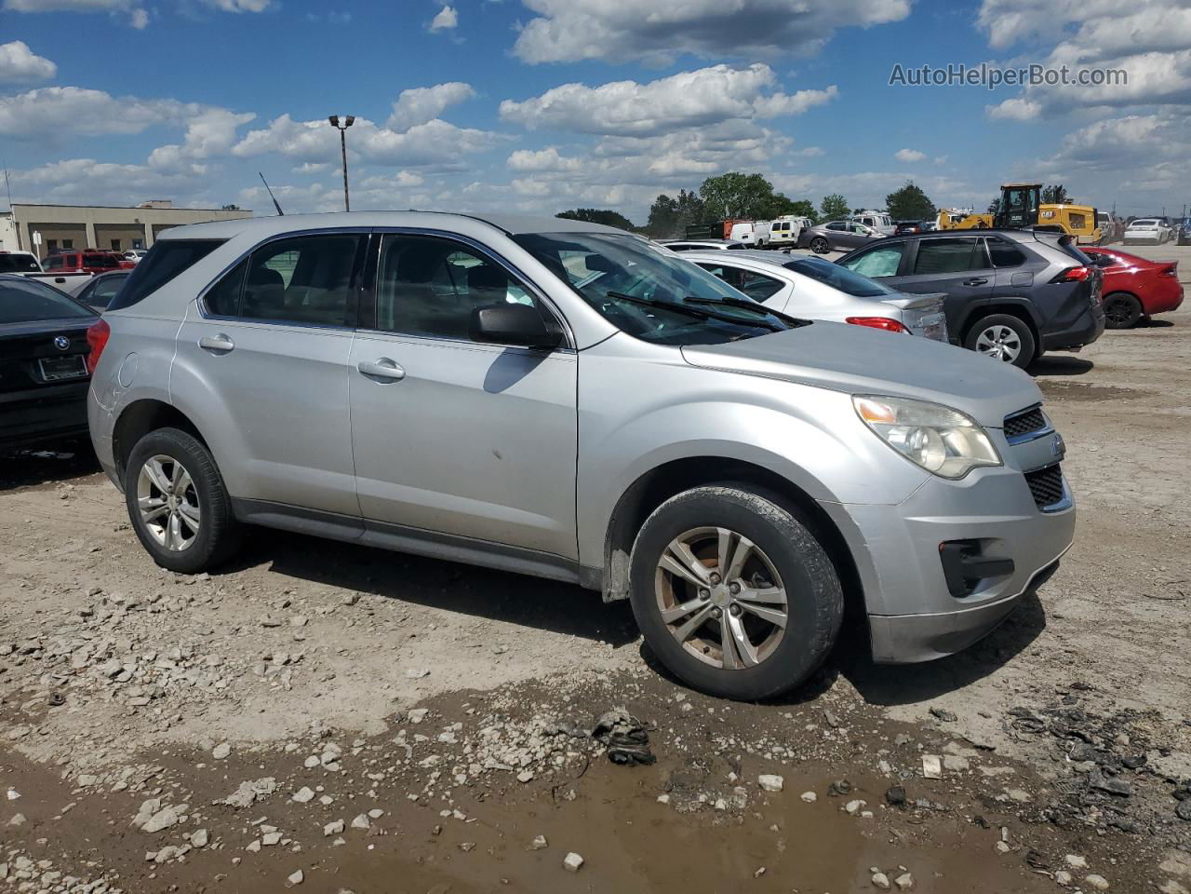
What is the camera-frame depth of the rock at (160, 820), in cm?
322.3
